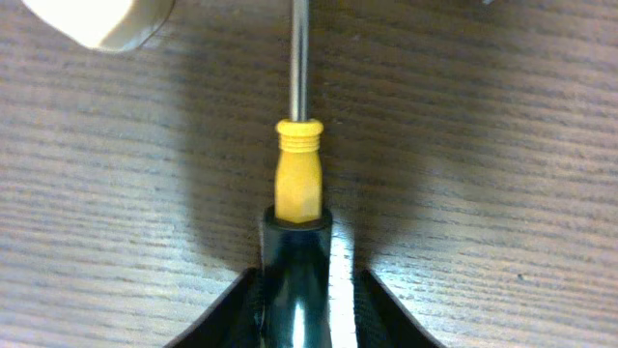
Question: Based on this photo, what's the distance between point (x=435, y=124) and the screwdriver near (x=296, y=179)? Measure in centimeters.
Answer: 4.0

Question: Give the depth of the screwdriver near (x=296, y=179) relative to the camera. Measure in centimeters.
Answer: 7.6

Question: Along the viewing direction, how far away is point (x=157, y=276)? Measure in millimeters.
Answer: 101

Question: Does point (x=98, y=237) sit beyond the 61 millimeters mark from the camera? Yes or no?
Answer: Yes.

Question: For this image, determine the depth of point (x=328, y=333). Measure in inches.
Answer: 3.5

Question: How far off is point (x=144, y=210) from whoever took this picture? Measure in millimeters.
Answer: 93

